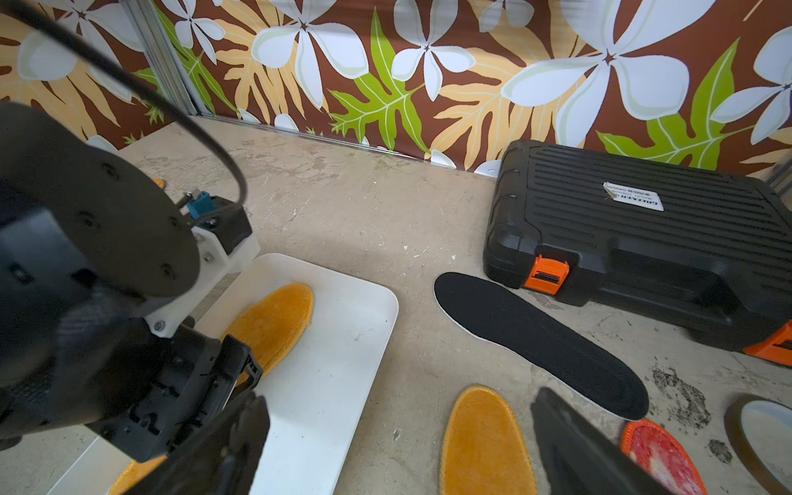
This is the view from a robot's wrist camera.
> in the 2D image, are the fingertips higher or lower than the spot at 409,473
The fingertips are higher in the 2D image.
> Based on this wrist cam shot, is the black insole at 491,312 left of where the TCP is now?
nope
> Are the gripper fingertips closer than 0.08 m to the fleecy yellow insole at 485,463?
nope
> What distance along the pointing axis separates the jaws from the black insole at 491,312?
20.9 cm ahead.
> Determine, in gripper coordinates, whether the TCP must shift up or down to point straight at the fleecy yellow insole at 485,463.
It's down.
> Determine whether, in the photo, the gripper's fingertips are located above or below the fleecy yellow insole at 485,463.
The gripper's fingertips appear above the fleecy yellow insole at 485,463 in the photo.
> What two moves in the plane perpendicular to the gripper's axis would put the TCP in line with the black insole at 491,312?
Go 11.6 cm right and 13.0 cm down.
